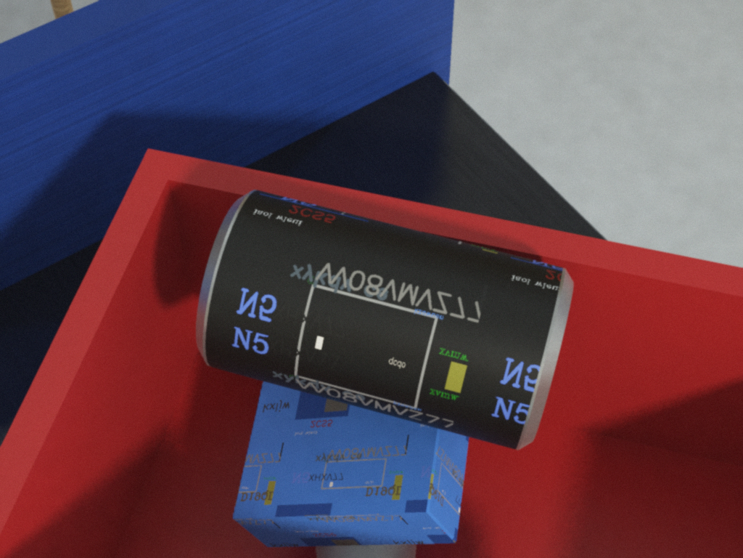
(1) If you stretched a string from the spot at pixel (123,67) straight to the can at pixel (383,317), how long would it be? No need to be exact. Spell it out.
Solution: Eight inches.
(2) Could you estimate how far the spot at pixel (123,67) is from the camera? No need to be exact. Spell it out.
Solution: Twenty-two inches.
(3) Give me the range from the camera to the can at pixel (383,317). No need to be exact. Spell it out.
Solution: Sixteen inches.
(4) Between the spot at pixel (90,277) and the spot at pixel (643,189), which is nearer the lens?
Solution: The spot at pixel (90,277).
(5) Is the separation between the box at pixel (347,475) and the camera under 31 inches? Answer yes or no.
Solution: Yes.
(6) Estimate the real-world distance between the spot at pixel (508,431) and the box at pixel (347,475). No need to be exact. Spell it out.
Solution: Three inches.
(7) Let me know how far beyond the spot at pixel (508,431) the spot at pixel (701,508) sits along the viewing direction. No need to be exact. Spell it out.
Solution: Four inches.
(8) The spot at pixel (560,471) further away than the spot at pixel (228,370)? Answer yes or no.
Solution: Yes.
